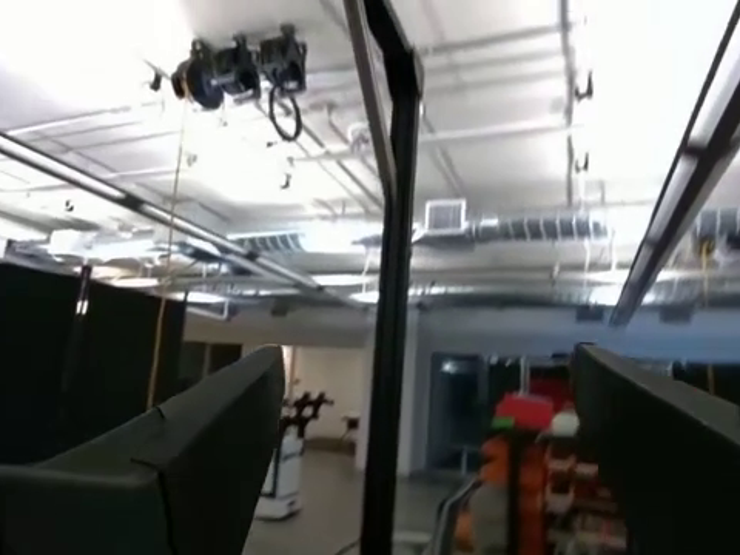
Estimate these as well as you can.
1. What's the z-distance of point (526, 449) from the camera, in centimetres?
246.4 centimetres
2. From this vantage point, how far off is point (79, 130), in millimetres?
3599 millimetres
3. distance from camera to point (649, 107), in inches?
113.4 inches
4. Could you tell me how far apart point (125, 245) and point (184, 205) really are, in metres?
1.168 metres
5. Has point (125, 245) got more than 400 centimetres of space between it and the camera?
yes
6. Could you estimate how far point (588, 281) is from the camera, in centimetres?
506.9 centimetres
